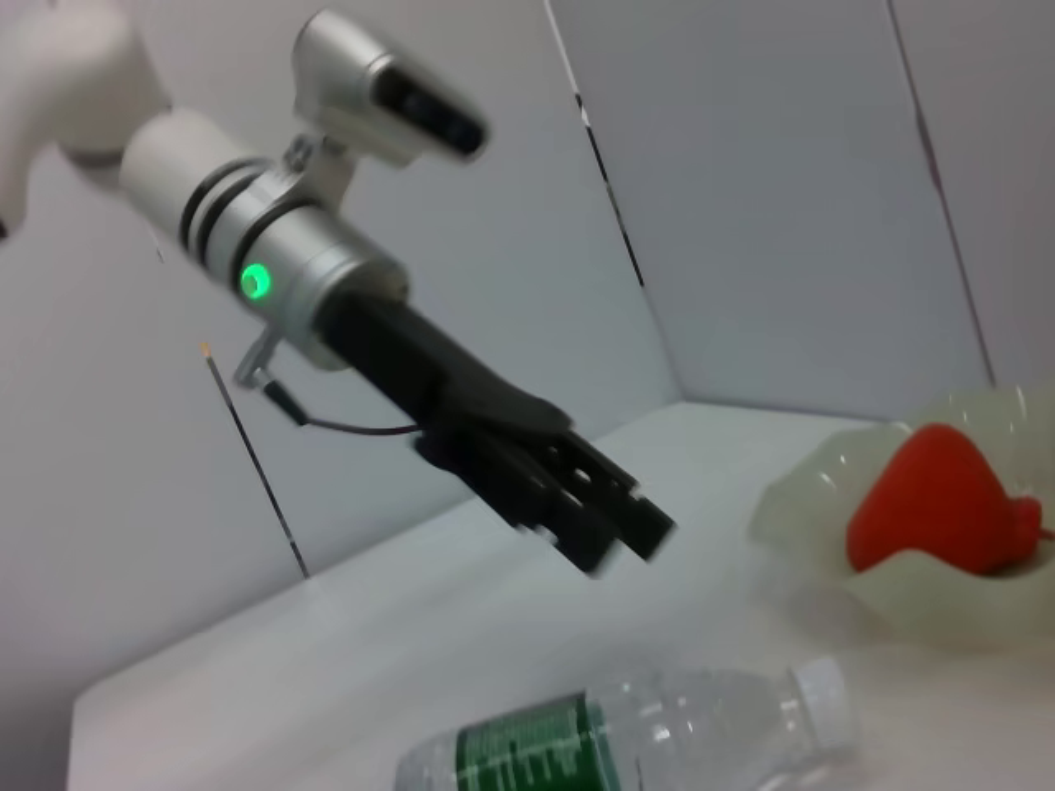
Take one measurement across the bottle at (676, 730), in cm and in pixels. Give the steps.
Real size ≈ 17.1 cm
Endpoints: (413, 746), (851, 721)
Size in pixels = √((851 - 413)² + (746 - 721)²) = 439 px
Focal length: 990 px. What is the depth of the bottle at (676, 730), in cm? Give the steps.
Depth = focal length × real size / size in pixels = 990 × 17.1 / 439 = 38.6 cm
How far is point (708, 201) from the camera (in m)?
0.83
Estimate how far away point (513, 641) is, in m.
0.61
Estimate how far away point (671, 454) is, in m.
0.85
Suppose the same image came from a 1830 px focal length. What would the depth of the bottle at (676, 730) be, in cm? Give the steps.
Depth = focal length × real size / size in pixels = 1830 × 17.1 / 439 = 71.3 cm
